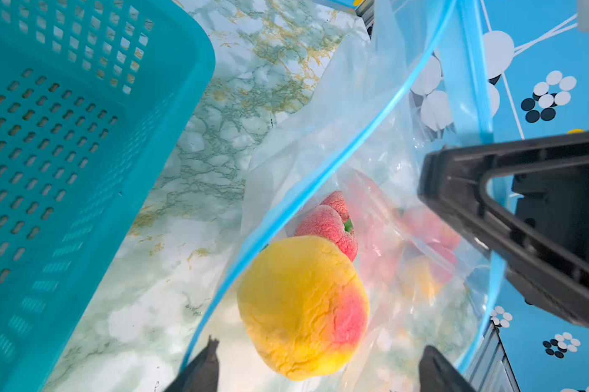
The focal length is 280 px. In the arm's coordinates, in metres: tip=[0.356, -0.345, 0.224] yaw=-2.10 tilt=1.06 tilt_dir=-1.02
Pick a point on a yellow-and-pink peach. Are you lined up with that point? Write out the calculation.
Yellow-and-pink peach: at (302, 306)
Going straight down, the gripper lands at: (161, 345)
Gap right in the image ~ 0.018 m
Gap up in the image ~ 0.019 m
Image right, in the arm's axes = (cos(yaw), sin(yaw)) = (cos(-2.10), sin(-2.10)) = (-0.505, -0.863)
Image up, in the arm's axes = (-sin(yaw), cos(yaw)) = (0.863, -0.505)
Move = gap right * image right + gap up * image up = 0.018 * (-0.505, -0.863) + 0.019 * (0.863, -0.505) = (0.007, -0.025) m
New position = tip + move = (0.356, -0.345) + (0.007, -0.025) = (0.363, -0.370) m
Distance to move = sqrt(0.007**2 + (-0.025)**2) = 0.026 m
Lined up (within 0.02 m)? 0.026 >= 0.02, so no
